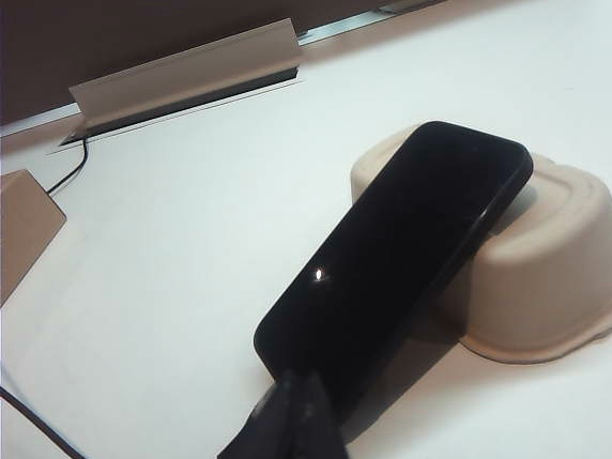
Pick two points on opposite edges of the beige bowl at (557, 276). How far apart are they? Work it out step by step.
True size ≈ 9.5 cm
Edges: (499, 360), (608, 192)
Apparent size = sqrt((608 - 499)^2 + (360 - 192)^2) = 200 px
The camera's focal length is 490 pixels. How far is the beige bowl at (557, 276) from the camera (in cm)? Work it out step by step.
Depth = focal length * true size / apparent size = 490 * 9.5 / 200 = 23.3 cm
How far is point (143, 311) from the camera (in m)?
0.343
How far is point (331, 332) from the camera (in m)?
0.230
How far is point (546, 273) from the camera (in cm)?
21.6
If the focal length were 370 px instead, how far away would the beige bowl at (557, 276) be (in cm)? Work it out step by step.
Depth = focal length * true size / apparent size = 370 * 9.5 / 200 = 17.6 cm
